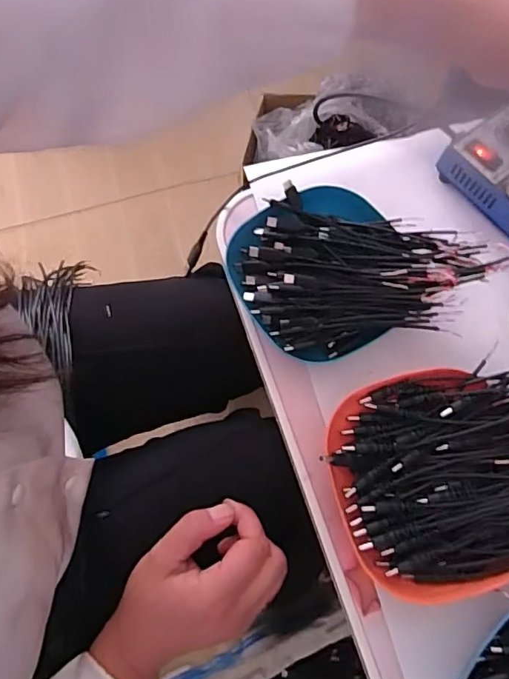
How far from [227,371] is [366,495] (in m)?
0.170

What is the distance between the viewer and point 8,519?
28.6 centimetres

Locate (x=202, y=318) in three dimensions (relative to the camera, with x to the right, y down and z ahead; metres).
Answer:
(-0.047, -0.025, 0.470)

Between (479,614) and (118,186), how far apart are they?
92.6cm

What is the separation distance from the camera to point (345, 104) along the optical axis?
22.93 inches

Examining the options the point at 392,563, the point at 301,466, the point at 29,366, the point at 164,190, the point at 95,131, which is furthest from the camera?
the point at 164,190

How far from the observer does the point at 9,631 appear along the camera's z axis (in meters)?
0.284

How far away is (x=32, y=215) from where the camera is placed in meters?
0.995

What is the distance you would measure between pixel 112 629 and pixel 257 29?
0.401 meters

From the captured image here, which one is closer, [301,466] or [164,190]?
[301,466]

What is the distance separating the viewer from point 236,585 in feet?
1.203

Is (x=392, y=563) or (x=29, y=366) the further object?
(x=392, y=563)

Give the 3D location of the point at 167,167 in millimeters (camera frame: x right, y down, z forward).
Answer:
(-183, -372, 1047)

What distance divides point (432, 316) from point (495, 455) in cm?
10.2

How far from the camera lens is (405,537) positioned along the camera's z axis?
0.360m

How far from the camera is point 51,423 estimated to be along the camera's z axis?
33.2 centimetres

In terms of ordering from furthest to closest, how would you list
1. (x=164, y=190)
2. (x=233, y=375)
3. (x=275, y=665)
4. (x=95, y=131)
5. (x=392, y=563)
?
(x=164, y=190)
(x=275, y=665)
(x=233, y=375)
(x=392, y=563)
(x=95, y=131)

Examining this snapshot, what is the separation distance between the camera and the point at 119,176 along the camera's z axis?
101.8cm

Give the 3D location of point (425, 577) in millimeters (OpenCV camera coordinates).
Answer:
(111, 148, 368)

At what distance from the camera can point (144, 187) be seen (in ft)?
3.412

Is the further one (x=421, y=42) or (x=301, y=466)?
(x=301, y=466)

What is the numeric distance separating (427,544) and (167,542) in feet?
0.572

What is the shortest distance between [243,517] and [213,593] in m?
0.051
